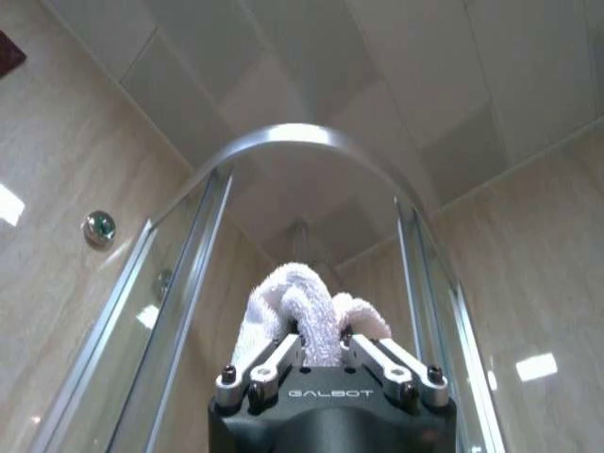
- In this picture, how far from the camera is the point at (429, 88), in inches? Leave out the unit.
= 45.7
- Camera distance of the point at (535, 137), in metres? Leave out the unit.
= 1.221
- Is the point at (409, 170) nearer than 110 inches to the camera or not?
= Yes.
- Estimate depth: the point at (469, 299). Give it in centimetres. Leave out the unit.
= 114.5
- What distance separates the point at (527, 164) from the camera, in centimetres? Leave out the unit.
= 126.4
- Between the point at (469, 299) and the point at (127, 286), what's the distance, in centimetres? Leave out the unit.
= 120.5
